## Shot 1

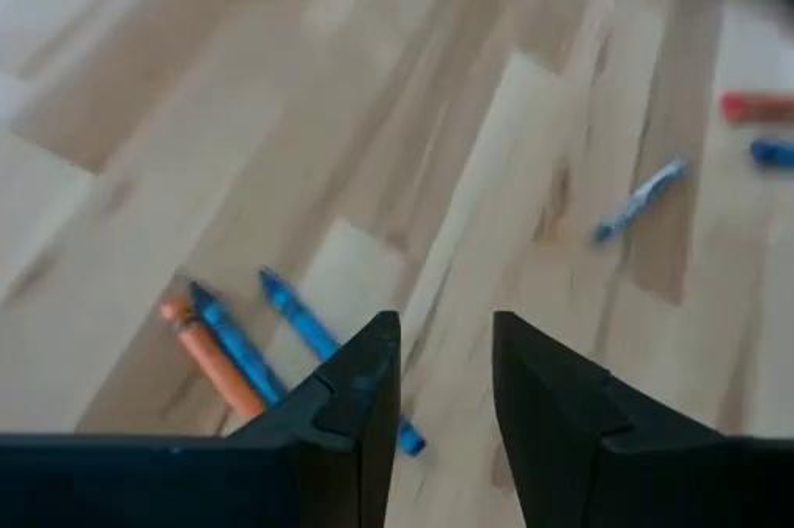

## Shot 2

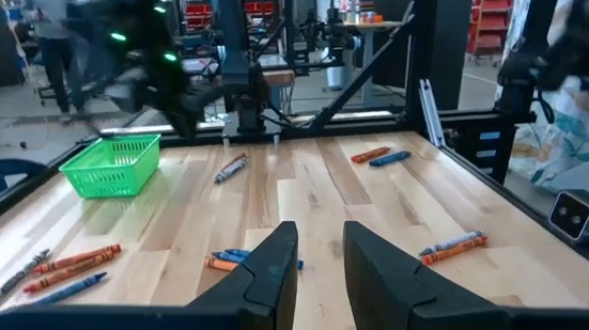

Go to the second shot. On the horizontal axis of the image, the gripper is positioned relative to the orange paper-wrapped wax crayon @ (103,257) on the right.
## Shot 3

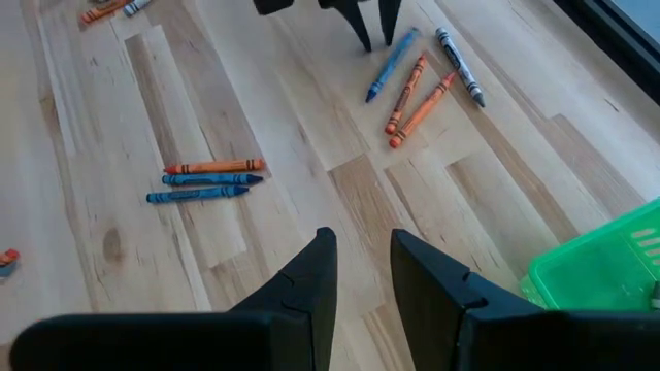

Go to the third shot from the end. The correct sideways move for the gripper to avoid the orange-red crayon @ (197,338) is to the right.
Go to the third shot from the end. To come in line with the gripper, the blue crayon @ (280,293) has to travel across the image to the right.
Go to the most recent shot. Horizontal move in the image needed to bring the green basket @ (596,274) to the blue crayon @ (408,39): left.
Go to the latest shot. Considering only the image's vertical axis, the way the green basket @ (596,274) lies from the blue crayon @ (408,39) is down.
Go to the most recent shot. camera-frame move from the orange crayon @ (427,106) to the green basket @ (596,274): 11.2 centimeters right, 13.6 centimeters down and 5.1 centimeters back
